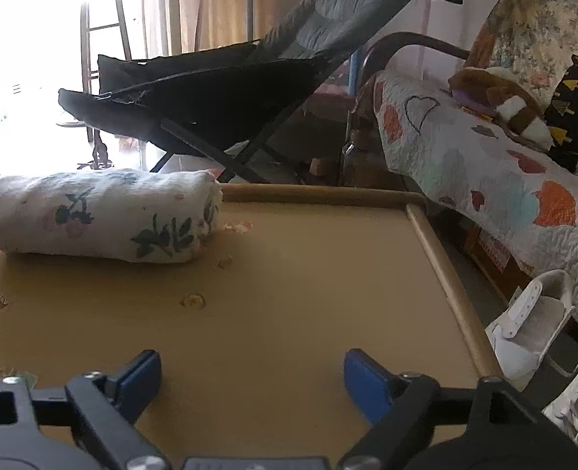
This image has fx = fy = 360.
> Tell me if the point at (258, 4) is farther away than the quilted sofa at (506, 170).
Yes
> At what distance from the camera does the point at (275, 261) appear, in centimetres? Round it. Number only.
22
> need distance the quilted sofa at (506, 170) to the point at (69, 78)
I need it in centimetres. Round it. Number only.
286
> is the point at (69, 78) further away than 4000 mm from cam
No
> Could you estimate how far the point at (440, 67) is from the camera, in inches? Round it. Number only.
64
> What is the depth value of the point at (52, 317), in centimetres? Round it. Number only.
17
